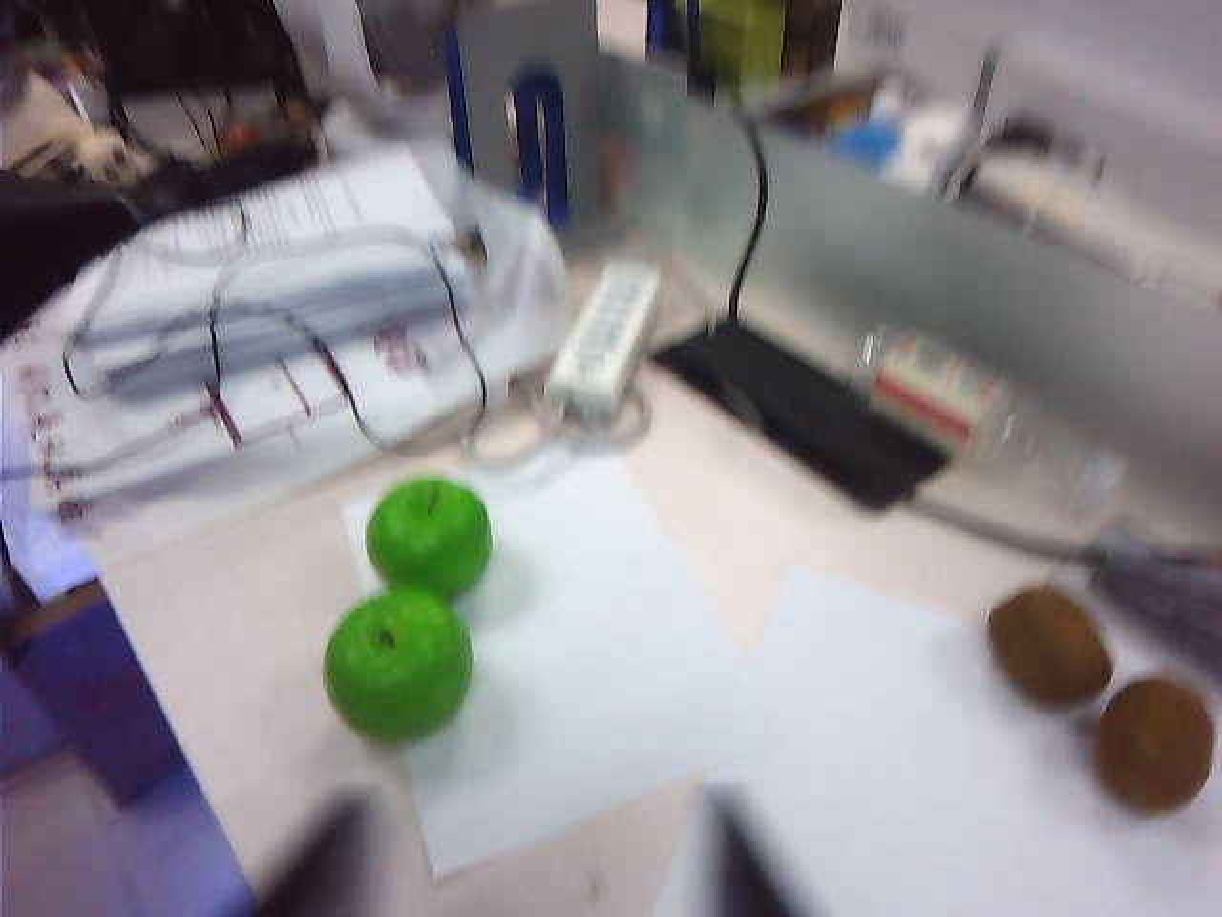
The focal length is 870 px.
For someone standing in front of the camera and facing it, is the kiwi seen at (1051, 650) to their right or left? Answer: left
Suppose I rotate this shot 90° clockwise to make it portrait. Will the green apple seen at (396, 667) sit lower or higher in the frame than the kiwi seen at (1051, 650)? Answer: higher
